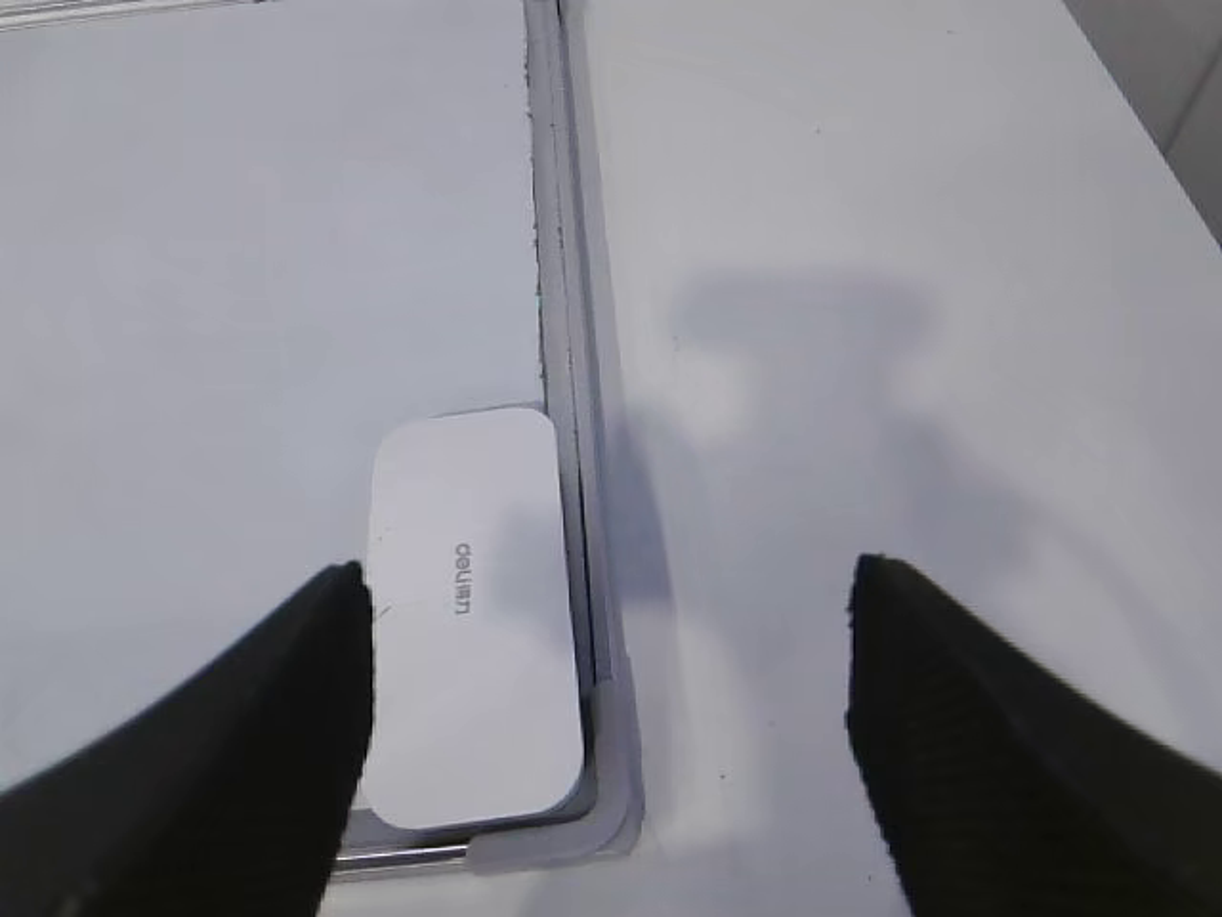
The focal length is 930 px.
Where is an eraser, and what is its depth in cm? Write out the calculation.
Pixel: (470, 610)
Edges: (441, 416), (475, 824)
Apparent span = sqrt((475 - 441)^2 + (824 - 416)^2) = 409 px
True span ≈ 14.0 cm
Depth = focal length * true span / apparent span = 930 * 14.0 / 409 = 31.8 cm
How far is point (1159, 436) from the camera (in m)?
0.33
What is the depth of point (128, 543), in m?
0.32
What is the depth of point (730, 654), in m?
0.29
